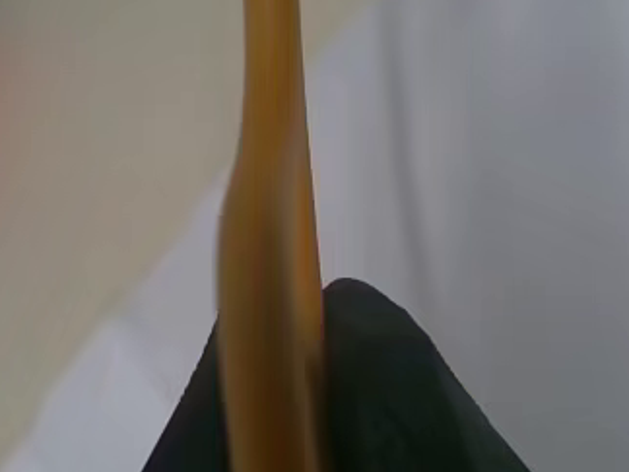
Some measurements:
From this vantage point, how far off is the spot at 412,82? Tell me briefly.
The spot at 412,82 is at a depth of 0.241 meters.

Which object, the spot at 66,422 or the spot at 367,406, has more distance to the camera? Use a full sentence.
From the camera's viewpoint, the farther of the spot at 66,422 and the spot at 367,406 is the spot at 66,422.

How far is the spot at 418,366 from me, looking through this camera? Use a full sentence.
Relative to the camera, the spot at 418,366 sits at a depth of 0.072 meters.

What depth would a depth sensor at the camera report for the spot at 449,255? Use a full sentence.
The camera is separated from the spot at 449,255 by 0.223 meters.

